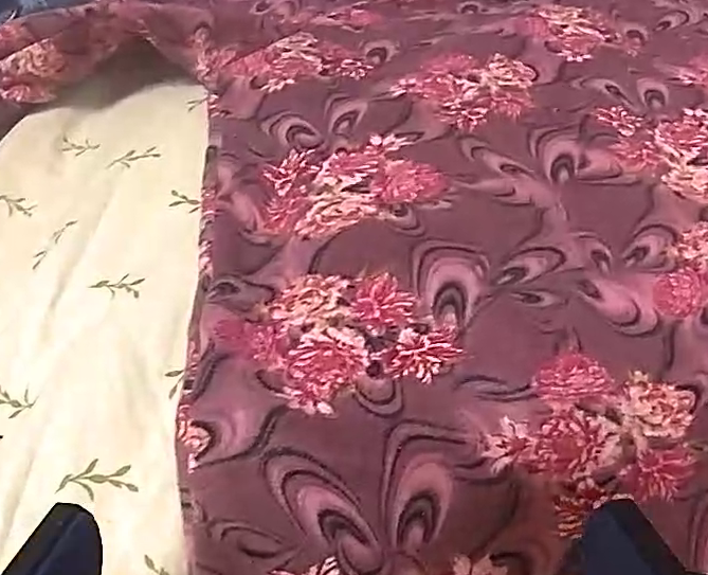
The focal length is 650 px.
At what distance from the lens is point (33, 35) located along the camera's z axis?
0.34 metres

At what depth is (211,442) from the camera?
19.1 cm

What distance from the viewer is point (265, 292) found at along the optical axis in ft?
0.76

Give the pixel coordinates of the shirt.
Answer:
[599, 283]

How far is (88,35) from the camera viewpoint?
0.34 meters

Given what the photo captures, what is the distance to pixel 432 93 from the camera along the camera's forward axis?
30.0 centimetres

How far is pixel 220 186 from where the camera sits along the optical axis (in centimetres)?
27.1
